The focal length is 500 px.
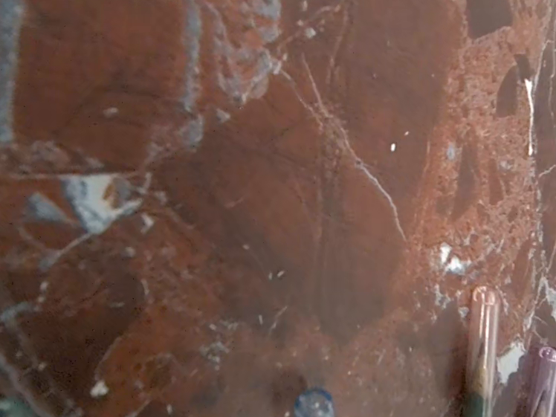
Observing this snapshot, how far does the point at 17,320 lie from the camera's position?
85 millimetres

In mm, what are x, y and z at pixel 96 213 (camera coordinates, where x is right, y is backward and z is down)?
(-31, -89, 1)

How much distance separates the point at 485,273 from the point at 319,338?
0.256 feet

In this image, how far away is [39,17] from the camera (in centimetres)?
7.9

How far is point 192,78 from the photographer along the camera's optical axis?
9.6 cm

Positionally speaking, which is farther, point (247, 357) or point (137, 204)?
point (247, 357)

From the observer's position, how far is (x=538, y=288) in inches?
7.89

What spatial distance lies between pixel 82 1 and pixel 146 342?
0.191ft

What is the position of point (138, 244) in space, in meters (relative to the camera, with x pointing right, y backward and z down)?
(-0.025, -0.095, 0.006)

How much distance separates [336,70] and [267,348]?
63 mm

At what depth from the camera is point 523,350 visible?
0.200 m

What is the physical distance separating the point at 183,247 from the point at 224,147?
20 mm

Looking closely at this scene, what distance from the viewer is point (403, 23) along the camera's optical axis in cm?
12.8

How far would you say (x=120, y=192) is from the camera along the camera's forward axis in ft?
0.300

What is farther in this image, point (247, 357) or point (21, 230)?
point (247, 357)

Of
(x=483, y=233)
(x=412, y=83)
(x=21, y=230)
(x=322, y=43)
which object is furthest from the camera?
(x=483, y=233)

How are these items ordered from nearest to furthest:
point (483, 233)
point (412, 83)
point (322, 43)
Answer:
point (322, 43), point (412, 83), point (483, 233)

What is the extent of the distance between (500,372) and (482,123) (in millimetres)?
95

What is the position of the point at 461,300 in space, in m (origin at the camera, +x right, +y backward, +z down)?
(0.062, -0.166, 0.029)

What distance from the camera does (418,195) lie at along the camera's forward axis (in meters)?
0.143

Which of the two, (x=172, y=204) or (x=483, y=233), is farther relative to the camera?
(x=483, y=233)

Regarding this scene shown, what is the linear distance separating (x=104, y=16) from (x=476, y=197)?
4.93 inches

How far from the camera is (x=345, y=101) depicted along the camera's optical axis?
12.0cm
